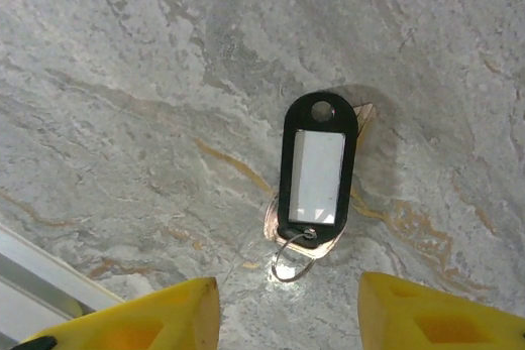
Operator: For a student exercise: find the displacement, in the gripper frame, from the fingertips to the black key tag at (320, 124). [cm] Roughly is fine.
Robot: 1 centimetre to the right, 3 centimetres up and 4 centimetres forward
